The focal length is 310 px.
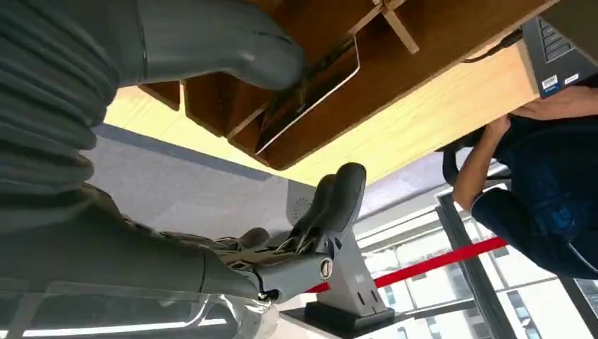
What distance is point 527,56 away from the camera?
1.073 ft

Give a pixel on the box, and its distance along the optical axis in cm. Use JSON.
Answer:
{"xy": [431, 42], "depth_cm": 13.0}

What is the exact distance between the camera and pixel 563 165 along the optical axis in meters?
0.608

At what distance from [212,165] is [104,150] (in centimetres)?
61.5

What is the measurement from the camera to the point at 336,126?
0.502 feet

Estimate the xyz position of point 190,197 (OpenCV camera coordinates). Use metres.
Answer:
(-0.834, 0.197, 2.337)

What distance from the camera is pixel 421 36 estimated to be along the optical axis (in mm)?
134

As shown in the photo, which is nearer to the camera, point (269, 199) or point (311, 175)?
point (311, 175)

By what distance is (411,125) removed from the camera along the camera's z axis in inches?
16.83

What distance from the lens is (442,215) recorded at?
292.3cm

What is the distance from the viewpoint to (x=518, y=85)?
1.288ft

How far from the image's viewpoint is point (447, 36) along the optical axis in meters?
0.126

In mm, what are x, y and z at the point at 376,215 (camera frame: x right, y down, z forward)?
(832, 474, 3286)

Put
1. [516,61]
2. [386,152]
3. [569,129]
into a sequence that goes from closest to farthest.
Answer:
1. [516,61]
2. [386,152]
3. [569,129]

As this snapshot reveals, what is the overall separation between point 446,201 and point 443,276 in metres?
0.727

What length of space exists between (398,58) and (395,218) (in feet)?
10.366

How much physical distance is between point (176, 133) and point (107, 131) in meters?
1.439

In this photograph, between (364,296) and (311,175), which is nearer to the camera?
(311,175)
